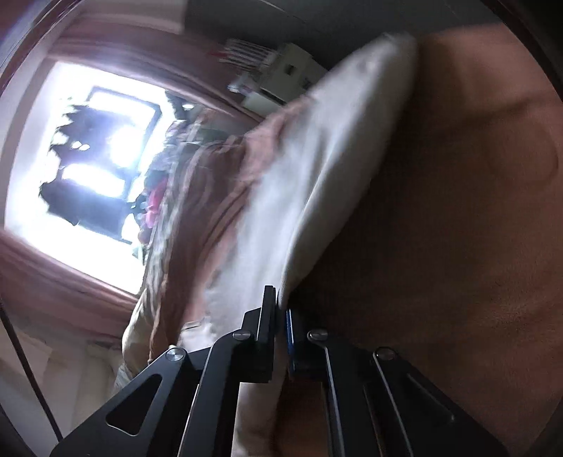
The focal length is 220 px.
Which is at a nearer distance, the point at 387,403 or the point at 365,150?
the point at 387,403

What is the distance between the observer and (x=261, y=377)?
0.231 feet

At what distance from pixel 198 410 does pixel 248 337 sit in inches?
1.51

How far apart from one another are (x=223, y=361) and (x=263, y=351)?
0.018m

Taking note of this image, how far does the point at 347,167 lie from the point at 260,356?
0.299ft

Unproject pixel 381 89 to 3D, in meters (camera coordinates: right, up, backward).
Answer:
(0.060, 0.083, -0.095)

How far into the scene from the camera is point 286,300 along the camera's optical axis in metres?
0.109

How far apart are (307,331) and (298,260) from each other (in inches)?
1.43

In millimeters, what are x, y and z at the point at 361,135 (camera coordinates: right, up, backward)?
(43, 50, -96)

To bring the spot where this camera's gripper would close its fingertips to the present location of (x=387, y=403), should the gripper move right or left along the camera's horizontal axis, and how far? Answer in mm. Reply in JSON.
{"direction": "right", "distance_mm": 32}

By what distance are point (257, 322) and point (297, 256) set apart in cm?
3.8

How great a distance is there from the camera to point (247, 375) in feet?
0.230

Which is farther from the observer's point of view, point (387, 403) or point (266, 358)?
point (266, 358)

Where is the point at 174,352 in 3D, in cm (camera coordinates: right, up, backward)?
(-3.8, -4.4, -6.7)

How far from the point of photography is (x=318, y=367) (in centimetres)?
6.8

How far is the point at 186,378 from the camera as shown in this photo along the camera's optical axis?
0.195 ft

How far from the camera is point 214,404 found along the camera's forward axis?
0.148ft

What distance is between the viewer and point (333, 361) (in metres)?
0.065

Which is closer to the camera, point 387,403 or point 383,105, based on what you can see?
point 387,403

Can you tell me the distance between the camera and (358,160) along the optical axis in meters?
0.098

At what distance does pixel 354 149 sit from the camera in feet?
0.319

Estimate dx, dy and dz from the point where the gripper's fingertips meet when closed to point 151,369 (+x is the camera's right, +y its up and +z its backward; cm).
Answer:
(-4.3, -0.9, 7.4)

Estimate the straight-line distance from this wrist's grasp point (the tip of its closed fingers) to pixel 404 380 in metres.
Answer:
0.089
